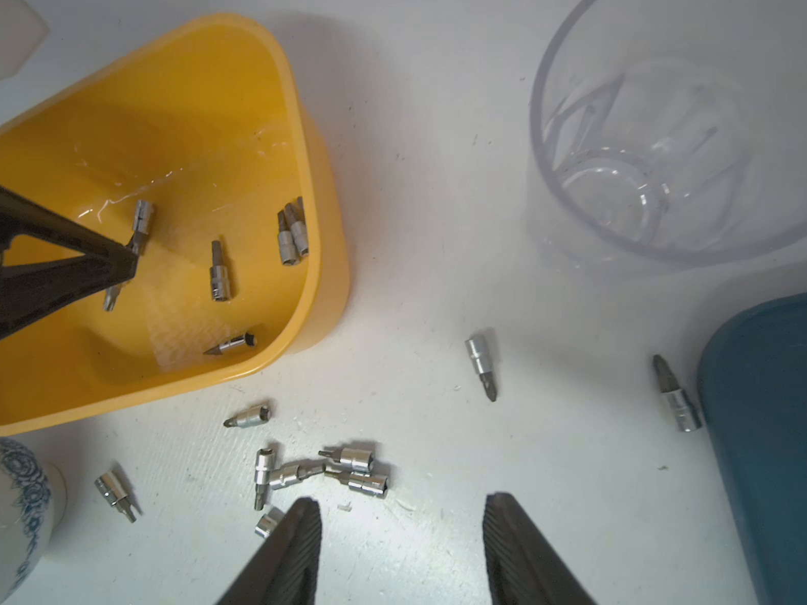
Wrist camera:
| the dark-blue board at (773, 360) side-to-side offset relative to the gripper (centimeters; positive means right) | 17.8 |
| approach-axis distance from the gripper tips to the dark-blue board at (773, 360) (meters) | 0.069 |
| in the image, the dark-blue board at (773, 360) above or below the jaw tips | above |
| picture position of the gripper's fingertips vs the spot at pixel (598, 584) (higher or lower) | higher |
